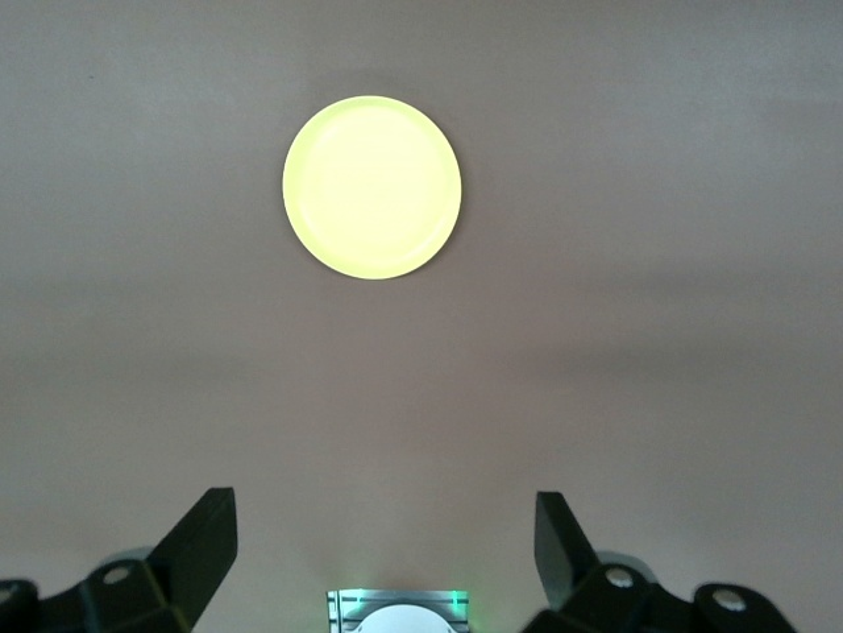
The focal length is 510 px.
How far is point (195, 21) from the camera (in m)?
0.50
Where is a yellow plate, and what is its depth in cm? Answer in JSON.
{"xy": [373, 190], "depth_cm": 54.1}
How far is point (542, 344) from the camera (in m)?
0.59
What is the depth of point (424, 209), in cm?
54.6
